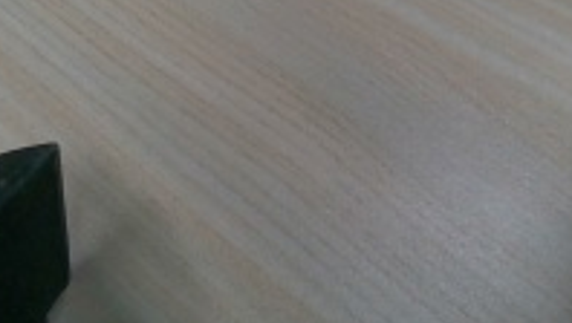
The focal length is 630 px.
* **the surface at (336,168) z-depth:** 11 cm
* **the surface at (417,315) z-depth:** 10 cm
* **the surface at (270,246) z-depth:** 10 cm
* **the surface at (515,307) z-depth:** 10 cm
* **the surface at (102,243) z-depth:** 10 cm
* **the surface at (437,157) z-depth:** 11 cm
